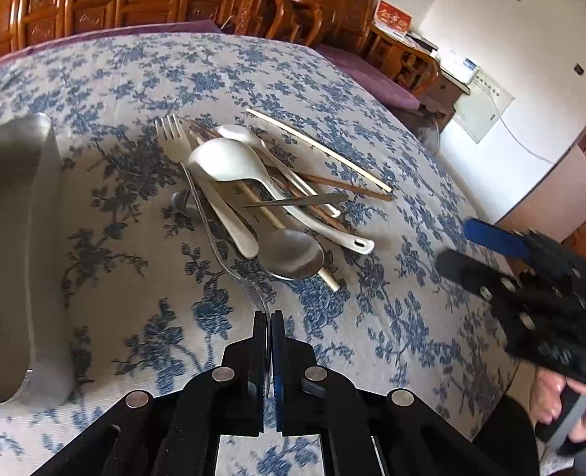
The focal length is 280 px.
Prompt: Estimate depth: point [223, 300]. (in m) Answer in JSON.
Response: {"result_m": 0.169}

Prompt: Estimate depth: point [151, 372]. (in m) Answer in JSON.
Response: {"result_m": 0.127}

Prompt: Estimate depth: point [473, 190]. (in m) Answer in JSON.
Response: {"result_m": 1.501}

